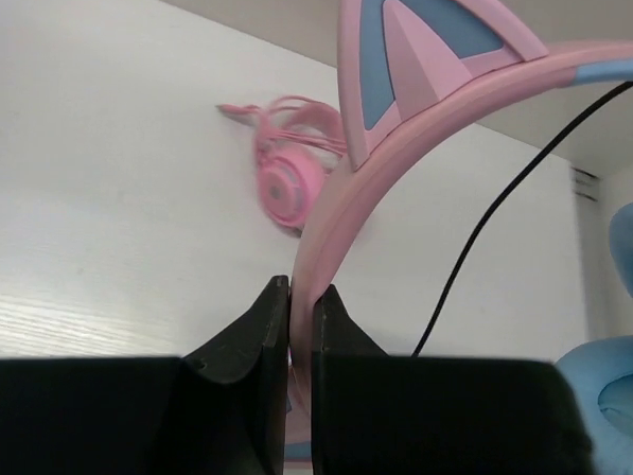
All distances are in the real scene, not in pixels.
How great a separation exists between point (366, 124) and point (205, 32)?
0.64 meters

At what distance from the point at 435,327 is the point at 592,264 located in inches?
15.72

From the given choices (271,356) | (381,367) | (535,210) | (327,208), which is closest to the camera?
(381,367)

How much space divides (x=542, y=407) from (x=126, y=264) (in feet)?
1.75

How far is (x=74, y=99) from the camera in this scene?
0.54 m

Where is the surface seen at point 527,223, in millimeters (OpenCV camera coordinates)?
(389, -26, 759)

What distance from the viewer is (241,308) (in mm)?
535

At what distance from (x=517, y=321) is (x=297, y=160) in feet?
1.51

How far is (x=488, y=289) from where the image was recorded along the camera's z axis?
68.1 cm

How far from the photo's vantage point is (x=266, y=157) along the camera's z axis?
53.5 centimetres

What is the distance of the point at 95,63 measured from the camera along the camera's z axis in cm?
56.5

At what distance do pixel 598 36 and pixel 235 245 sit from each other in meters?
0.58

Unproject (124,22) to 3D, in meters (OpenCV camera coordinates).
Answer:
(-0.275, -0.308, 0.598)

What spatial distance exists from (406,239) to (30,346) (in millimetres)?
509

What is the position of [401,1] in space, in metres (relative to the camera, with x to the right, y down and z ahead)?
(0.019, -0.052, 0.091)

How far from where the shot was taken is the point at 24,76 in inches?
20.75

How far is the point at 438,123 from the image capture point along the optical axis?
0.10 metres

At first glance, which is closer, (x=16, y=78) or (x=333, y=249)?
(x=333, y=249)

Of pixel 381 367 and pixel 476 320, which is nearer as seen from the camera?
pixel 381 367

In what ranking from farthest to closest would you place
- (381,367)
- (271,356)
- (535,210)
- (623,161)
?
1. (623,161)
2. (535,210)
3. (271,356)
4. (381,367)

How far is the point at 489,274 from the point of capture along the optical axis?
27.25 inches

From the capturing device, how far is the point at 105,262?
49.5 centimetres

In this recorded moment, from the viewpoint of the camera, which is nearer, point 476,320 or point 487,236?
point 476,320
